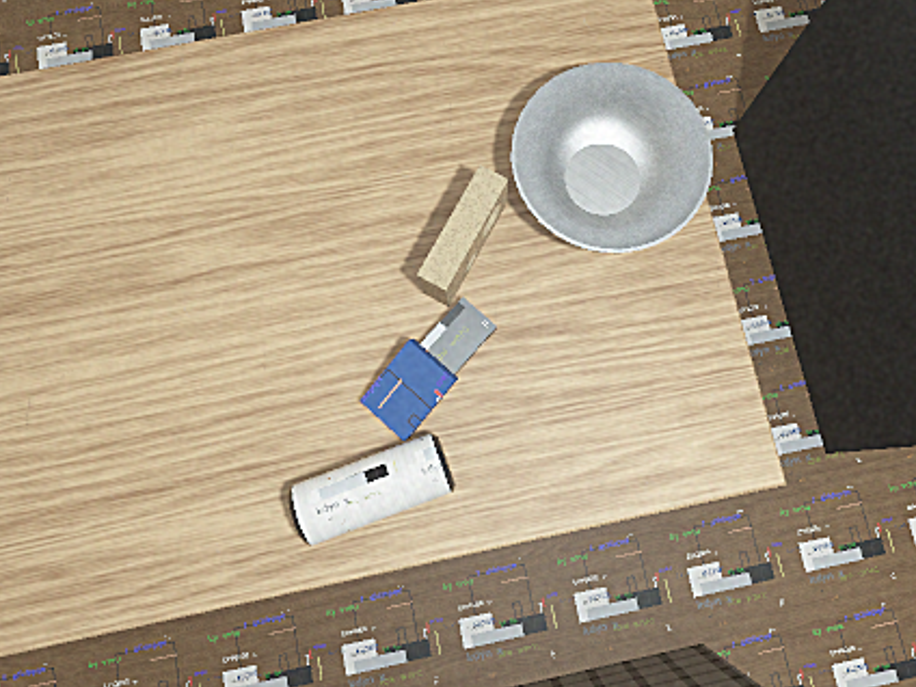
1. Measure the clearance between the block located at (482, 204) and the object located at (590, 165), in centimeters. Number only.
0.7
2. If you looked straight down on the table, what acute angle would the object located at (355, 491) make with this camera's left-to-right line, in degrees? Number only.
20
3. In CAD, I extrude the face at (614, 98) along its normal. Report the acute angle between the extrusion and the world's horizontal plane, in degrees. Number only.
35
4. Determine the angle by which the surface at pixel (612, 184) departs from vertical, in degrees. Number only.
90
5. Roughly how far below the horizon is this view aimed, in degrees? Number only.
81
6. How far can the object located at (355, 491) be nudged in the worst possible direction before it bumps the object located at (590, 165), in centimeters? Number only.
20.2
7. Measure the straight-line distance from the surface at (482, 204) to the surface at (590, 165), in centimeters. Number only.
14.0
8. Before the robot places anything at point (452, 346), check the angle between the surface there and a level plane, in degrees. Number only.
0
